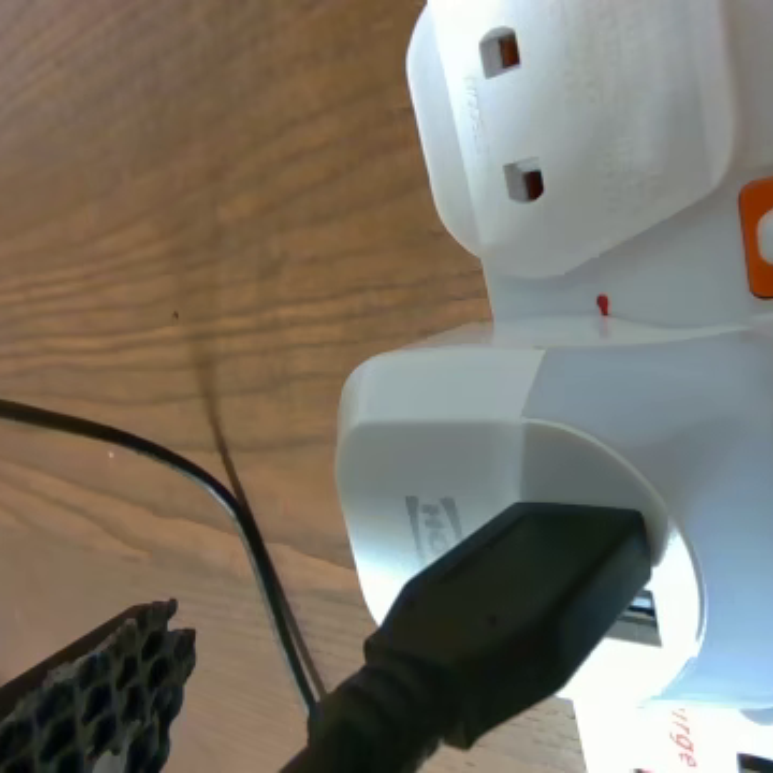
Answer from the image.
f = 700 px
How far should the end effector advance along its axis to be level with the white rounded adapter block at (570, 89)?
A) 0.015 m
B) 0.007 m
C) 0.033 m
C
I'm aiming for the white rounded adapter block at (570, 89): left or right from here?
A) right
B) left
A
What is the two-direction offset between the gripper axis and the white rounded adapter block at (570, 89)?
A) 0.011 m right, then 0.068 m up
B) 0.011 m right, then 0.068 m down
A
